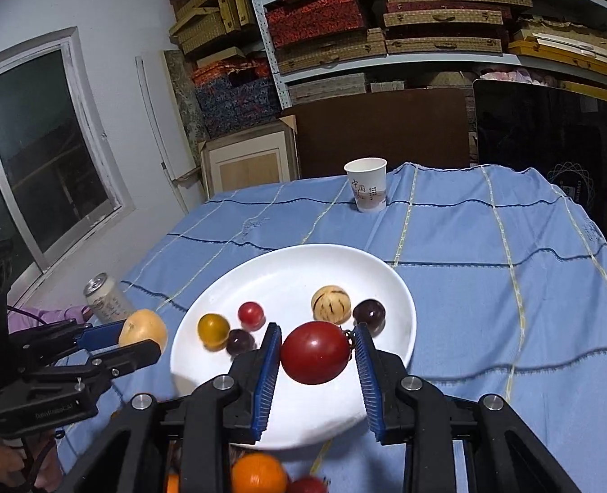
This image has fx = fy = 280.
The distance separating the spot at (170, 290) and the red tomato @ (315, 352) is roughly 399 millimetres.
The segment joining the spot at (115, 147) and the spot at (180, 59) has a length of 716 millimetres.
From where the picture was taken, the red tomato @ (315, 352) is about 105 millimetres away.
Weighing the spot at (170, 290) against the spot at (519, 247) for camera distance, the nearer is the spot at (519, 247).
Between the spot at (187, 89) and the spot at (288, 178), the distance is 930 millimetres.
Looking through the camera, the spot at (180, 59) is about 1338 millimetres away.
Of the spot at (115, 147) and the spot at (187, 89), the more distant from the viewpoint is the spot at (187, 89).
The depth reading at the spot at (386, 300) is 276 millimetres.
